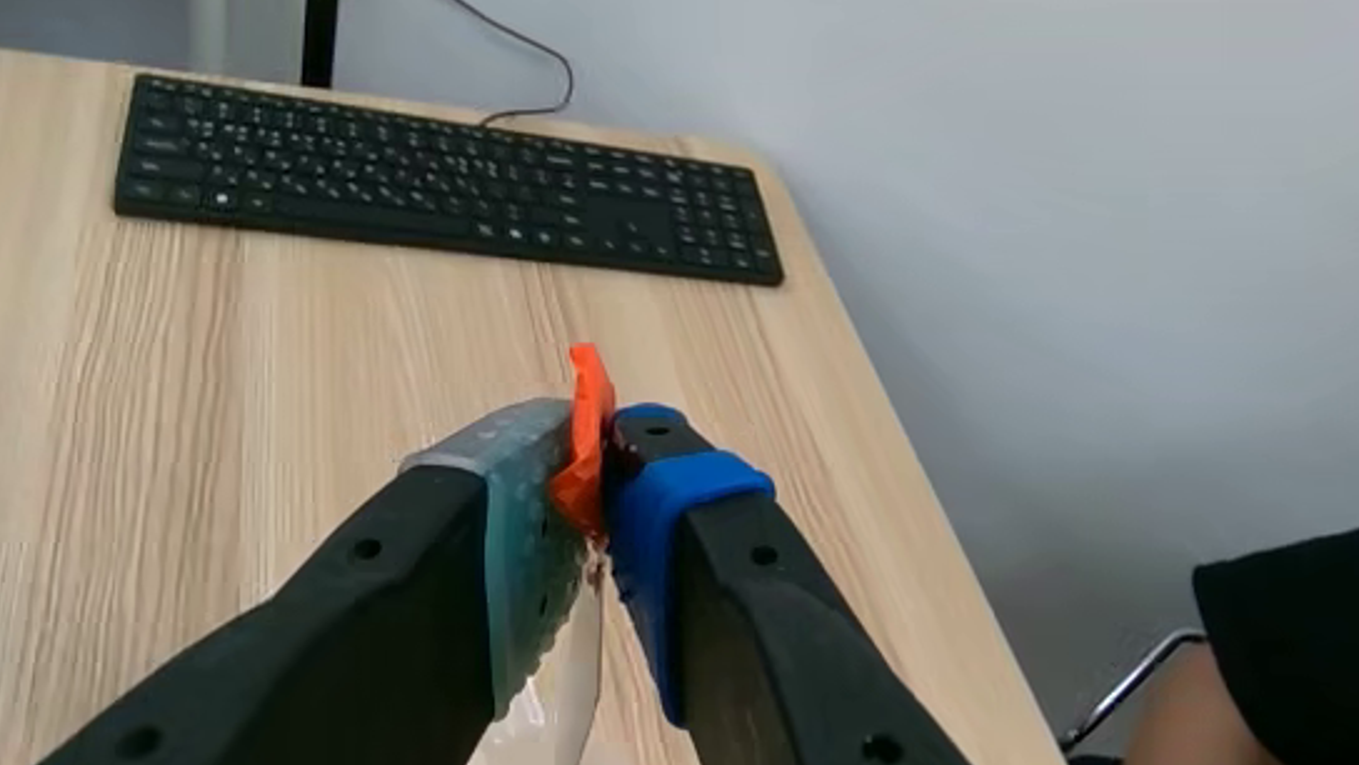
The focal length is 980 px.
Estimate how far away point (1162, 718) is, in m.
0.638
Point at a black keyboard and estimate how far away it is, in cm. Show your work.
Location: (233, 158)
Edges: (123, 144), (763, 214)
Size in pixels = sqrt((763 - 123)**2 + (214 - 144)**2) = 644 px
Physical size ~ 40.9 cm
Depth = focal length * physical size / size in pixels = 980 * 40.9 / 644 = 62.2 cm
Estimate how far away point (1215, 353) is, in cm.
72.0
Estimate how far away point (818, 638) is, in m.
0.077
